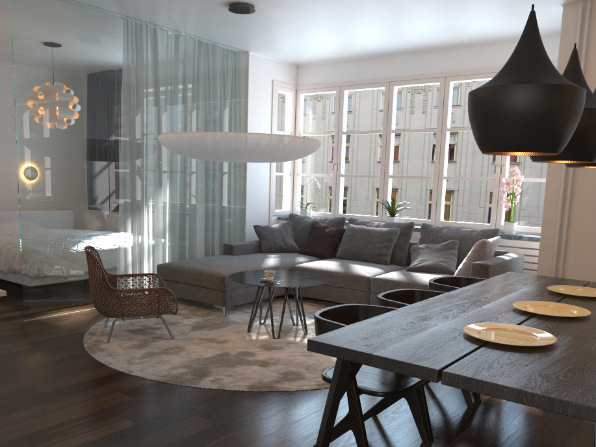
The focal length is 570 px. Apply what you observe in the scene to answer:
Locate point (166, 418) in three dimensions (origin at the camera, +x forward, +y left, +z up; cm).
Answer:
(301, 71, -105)

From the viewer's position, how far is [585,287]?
353 cm

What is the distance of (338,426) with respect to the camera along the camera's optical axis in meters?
2.50

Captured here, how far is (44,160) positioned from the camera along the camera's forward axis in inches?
198

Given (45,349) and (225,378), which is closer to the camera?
(225,378)

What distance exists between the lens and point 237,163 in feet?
22.9

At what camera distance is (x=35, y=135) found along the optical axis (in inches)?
195

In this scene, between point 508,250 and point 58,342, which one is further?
point 508,250

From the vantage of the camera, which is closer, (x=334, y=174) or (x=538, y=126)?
(x=538, y=126)

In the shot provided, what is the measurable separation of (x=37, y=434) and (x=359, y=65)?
5.73 meters

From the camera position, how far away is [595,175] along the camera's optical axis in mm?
4822

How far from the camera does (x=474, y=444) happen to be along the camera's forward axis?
111 inches

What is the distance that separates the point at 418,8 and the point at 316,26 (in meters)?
1.09

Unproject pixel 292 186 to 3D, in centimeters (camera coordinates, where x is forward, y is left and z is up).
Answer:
(786, 8, 50)

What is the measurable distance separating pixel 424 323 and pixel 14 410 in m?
2.24

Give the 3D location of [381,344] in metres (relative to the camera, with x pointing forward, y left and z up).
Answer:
(2.17, -0.32, -0.46)

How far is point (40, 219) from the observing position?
501cm

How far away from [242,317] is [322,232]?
176cm

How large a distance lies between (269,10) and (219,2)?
0.47 m

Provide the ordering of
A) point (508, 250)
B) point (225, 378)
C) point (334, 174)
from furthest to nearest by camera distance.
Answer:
point (334, 174)
point (508, 250)
point (225, 378)

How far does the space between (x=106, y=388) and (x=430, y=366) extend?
225 centimetres

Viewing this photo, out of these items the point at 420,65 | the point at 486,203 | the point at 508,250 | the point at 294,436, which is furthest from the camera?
the point at 486,203

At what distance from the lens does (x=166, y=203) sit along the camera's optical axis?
613cm
